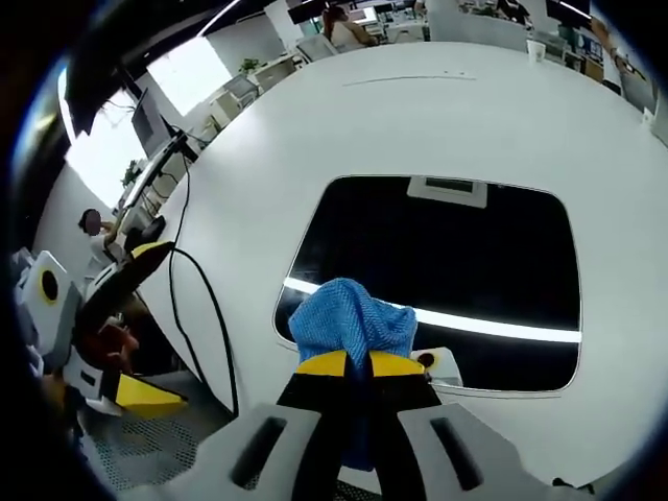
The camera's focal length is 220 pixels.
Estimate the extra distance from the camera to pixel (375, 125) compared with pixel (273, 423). 0.216 metres
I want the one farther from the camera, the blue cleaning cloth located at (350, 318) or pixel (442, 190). Pixel (442, 190)
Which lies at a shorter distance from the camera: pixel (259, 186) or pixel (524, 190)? Pixel (524, 190)
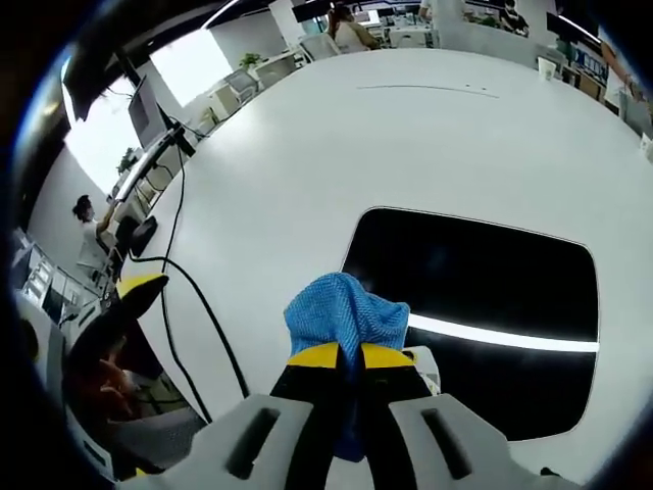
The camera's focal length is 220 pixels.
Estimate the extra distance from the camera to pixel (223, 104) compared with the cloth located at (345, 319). 2.701 metres
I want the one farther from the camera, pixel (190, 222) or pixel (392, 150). Pixel (190, 222)
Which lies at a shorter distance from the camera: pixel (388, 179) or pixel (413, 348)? Pixel (413, 348)
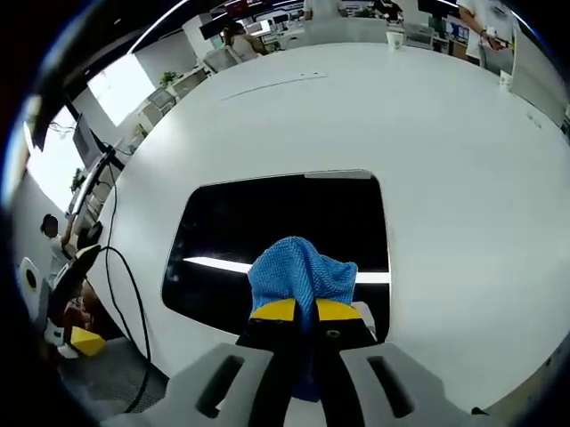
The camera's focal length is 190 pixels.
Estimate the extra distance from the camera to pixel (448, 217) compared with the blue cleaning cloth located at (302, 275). 0.025 metres
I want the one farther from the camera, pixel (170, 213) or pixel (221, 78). Pixel (221, 78)
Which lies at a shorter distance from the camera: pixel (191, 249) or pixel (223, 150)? Pixel (191, 249)
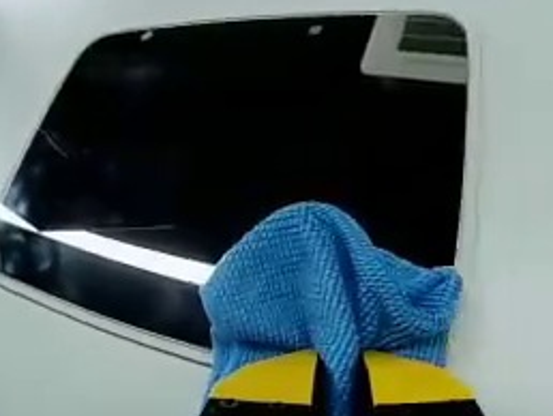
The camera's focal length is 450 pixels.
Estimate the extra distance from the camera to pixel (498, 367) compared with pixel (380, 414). 0.042 metres
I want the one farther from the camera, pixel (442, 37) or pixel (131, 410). Pixel (442, 37)
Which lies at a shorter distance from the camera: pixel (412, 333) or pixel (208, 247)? Pixel (412, 333)
